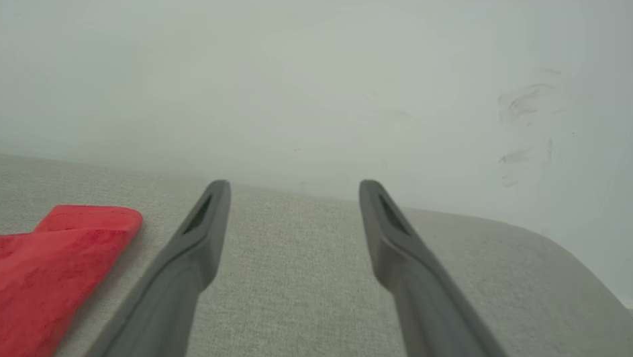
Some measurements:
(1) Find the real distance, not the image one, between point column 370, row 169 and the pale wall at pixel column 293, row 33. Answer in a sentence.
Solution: The distance of point column 370, row 169 from the pale wall at pixel column 293, row 33 is about 267 mm.
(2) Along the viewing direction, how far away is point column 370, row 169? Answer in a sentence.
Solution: The camera's distance to point column 370, row 169 comes out to 604 mm.
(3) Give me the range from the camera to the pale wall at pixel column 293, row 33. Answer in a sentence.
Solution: Along the camera's viewing axis, the pale wall at pixel column 293, row 33 is 499 mm out.
